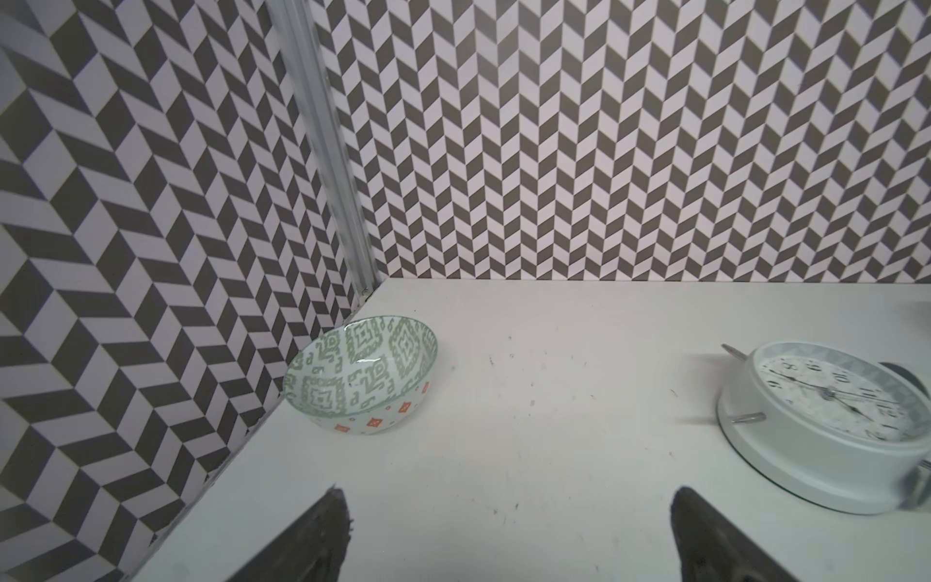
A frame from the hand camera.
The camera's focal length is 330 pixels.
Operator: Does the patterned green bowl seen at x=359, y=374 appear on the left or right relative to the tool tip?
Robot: Compared with the jaws, the patterned green bowl seen at x=359, y=374 is off to the left.
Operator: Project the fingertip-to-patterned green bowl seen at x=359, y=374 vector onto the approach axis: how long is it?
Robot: The remaining forward travel before the fingers are even with the patterned green bowl seen at x=359, y=374 is 0.199 m.
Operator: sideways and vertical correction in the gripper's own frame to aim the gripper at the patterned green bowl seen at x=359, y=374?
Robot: In gripper coordinates, pointing the fingers straight at the patterned green bowl seen at x=359, y=374 calls for a shift of 0.122 m left and 0.121 m down.
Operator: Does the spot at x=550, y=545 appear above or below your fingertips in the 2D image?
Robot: The spot at x=550, y=545 appears below the fingertips in the 2D image.
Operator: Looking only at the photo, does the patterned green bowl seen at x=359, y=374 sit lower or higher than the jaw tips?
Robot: The patterned green bowl seen at x=359, y=374 is higher in the photo.
